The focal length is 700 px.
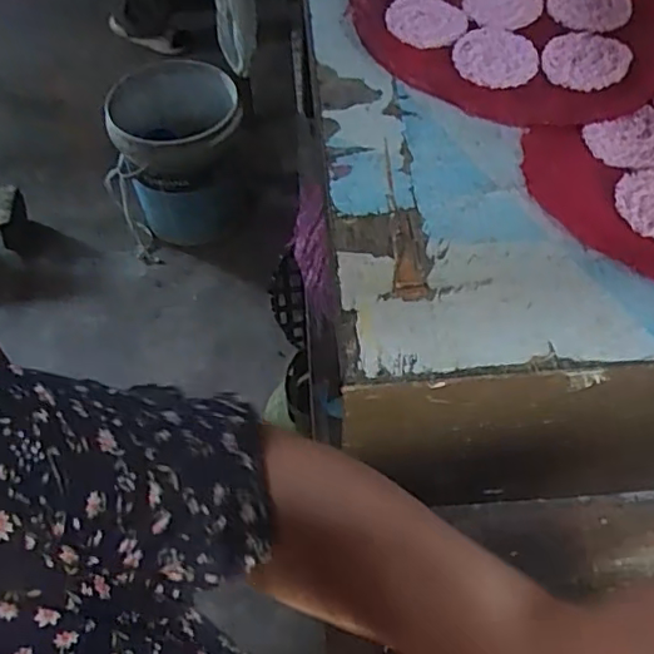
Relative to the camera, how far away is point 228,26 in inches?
66.33

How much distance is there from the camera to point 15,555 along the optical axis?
9.38 inches

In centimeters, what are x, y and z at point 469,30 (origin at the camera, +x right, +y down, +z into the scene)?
(13.8, -28.8, 67.7)

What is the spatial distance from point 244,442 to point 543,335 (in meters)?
0.243

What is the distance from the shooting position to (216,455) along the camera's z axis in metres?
0.330

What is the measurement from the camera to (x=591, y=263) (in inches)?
20.70

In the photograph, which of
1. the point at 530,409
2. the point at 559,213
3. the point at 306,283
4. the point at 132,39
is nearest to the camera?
the point at 530,409

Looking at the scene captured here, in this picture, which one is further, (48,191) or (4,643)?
(48,191)

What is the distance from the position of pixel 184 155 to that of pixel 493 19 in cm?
98.7

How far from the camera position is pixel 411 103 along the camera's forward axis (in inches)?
24.69

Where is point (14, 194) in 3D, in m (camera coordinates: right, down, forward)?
(-0.770, -0.325, 1.717)

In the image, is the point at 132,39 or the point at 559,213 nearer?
the point at 559,213

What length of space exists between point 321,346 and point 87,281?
1189mm

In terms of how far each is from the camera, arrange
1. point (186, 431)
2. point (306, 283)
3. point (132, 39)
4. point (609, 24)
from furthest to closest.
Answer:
1. point (132, 39)
2. point (306, 283)
3. point (609, 24)
4. point (186, 431)

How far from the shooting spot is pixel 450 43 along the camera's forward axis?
67.5 cm

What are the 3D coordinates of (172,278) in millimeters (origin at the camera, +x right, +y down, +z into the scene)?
(-391, -122, 1762)

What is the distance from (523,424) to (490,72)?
32.8 centimetres

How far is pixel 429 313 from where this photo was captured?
0.495 m

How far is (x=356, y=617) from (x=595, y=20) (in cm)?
61.6

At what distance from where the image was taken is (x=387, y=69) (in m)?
0.649

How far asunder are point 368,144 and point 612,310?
23.9cm

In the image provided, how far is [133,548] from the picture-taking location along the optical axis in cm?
29.9

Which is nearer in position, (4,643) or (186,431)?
(4,643)
